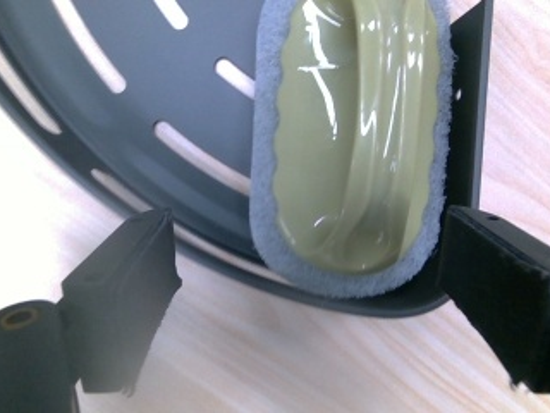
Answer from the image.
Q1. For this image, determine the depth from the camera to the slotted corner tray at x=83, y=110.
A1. 17.2 centimetres

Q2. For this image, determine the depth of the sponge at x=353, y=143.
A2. 13.2 centimetres

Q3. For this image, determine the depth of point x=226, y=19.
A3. 16.8 centimetres

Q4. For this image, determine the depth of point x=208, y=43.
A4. 16.9 centimetres

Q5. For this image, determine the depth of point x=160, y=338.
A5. 18.9 centimetres

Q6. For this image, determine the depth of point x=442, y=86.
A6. 15.2 centimetres

